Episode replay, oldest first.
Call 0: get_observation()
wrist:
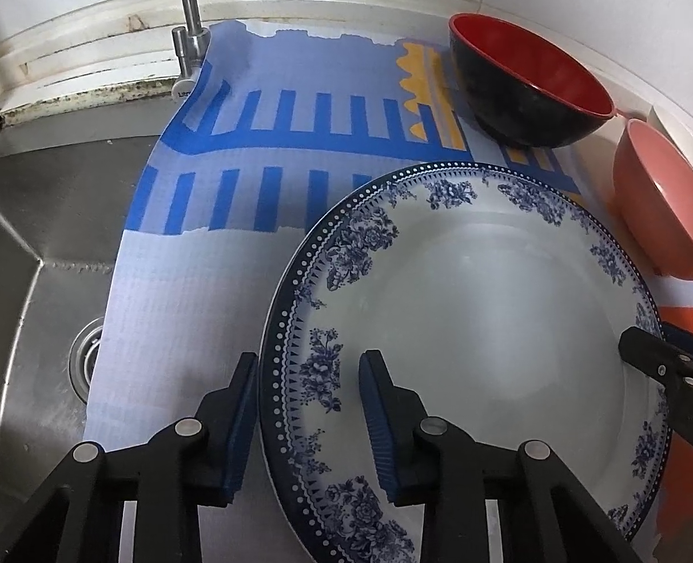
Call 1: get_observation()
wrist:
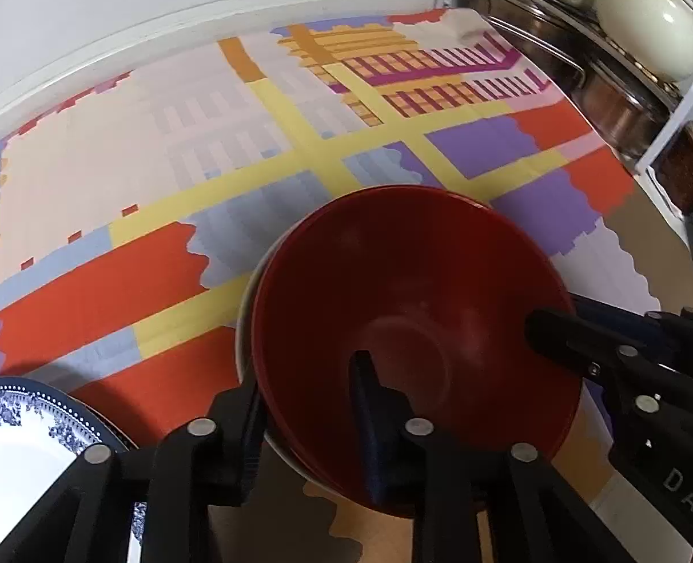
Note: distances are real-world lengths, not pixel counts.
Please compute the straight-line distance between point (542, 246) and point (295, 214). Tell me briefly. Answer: Estimated: 18.5 centimeters.
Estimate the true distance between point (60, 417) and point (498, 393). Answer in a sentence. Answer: That's roughly 20.8 centimeters.
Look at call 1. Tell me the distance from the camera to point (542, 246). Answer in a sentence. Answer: Point (542, 246) sits about 23.8 centimeters away.
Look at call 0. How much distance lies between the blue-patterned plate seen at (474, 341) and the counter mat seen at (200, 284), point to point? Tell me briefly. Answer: About 11.4 centimeters apart.
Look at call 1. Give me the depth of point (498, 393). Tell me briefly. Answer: Maybe 13.6 centimeters.
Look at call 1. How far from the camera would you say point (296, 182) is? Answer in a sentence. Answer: It's about 23.4 centimeters away.
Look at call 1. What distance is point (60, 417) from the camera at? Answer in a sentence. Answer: That's 12.2 centimeters.
